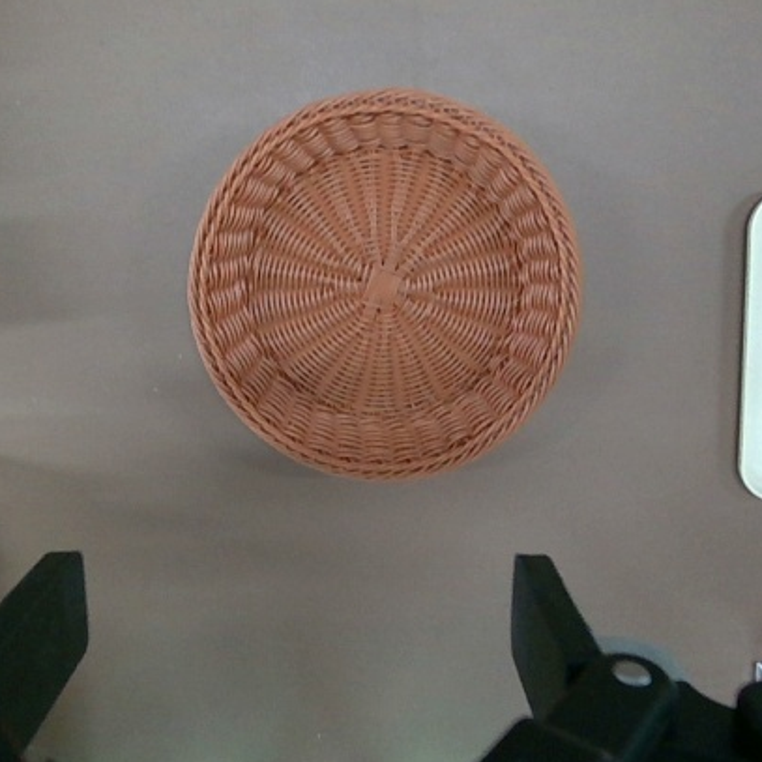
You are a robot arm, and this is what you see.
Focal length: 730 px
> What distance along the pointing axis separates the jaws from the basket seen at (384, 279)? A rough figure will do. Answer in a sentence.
Along where the gripper points, the separation between its tips and the basket seen at (384, 279) is 430 millimetres.
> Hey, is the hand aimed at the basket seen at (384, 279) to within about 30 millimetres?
No
